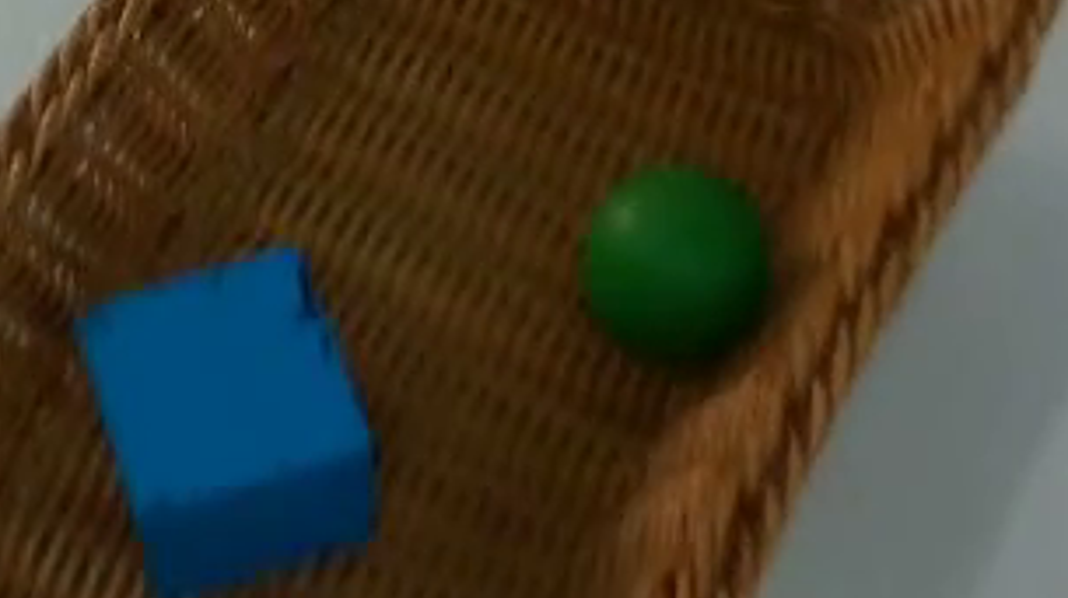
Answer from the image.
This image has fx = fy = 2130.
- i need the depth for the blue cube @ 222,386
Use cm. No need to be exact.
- Somewhere near 43 cm.
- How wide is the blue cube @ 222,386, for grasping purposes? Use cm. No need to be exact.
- Just about 5 cm.
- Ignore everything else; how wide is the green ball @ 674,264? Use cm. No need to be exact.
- It measures about 4 cm.
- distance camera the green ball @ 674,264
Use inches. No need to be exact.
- Roughly 18 in from the viewpoint.
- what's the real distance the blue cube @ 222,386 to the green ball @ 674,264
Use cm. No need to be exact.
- Close to 11 cm.
